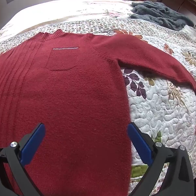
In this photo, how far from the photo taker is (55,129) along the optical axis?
0.17 metres

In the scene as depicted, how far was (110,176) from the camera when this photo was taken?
0.456 ft

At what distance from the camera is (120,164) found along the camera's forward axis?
15.0 cm

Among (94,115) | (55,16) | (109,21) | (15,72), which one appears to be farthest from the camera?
(55,16)

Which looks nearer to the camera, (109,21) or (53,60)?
(53,60)

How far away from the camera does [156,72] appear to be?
0.24m

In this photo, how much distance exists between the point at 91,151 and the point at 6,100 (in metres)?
0.24

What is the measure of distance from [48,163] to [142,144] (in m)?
0.17

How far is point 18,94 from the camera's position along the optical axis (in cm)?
18.8

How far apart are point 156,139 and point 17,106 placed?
0.33 metres

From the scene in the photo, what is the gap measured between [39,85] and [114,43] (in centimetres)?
24.9

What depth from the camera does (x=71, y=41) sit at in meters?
0.29

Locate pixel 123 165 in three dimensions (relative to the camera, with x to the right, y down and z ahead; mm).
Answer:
(51, 123, 147)

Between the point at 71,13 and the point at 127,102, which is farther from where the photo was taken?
the point at 71,13

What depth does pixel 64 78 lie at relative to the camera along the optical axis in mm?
221

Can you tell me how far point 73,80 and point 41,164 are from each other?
196mm

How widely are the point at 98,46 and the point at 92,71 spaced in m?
0.10

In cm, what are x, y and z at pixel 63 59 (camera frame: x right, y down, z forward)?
(-9.4, -10.5, 24.7)

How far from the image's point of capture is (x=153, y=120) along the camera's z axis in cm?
19.6

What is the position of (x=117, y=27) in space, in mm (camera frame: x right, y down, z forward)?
(93, -294, 340)

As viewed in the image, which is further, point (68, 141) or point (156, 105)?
point (156, 105)

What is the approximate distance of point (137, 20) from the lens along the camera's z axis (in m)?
0.39

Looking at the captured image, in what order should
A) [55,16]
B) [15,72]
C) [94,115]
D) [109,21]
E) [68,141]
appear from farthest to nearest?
[55,16]
[109,21]
[15,72]
[94,115]
[68,141]
